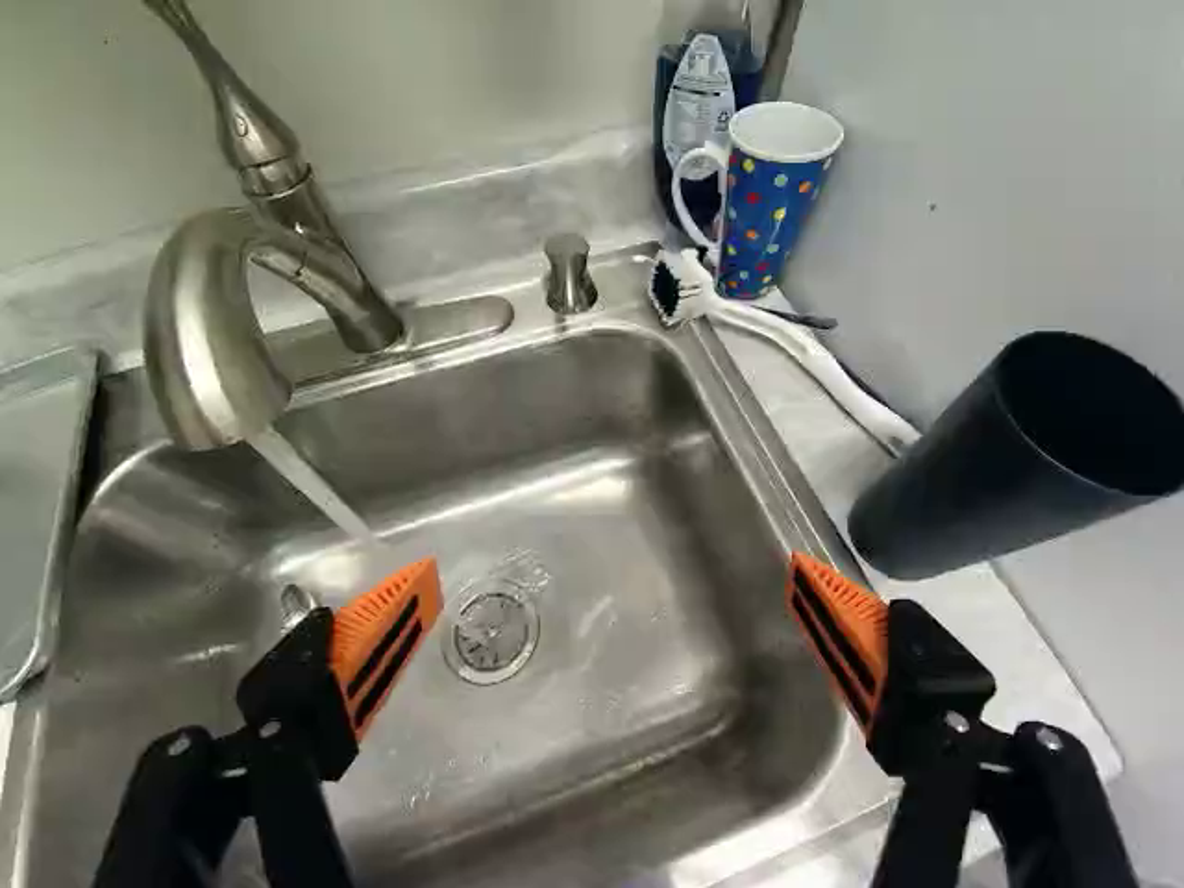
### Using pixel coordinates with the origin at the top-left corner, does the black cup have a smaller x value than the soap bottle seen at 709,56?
no

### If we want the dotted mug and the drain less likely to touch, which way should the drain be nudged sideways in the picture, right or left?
left

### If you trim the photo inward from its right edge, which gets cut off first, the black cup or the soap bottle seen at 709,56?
the black cup

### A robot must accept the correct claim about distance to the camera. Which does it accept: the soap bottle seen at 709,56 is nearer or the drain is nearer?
the soap bottle is nearer

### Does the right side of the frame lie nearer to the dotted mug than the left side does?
yes

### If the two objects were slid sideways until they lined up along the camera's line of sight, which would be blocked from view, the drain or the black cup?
the drain

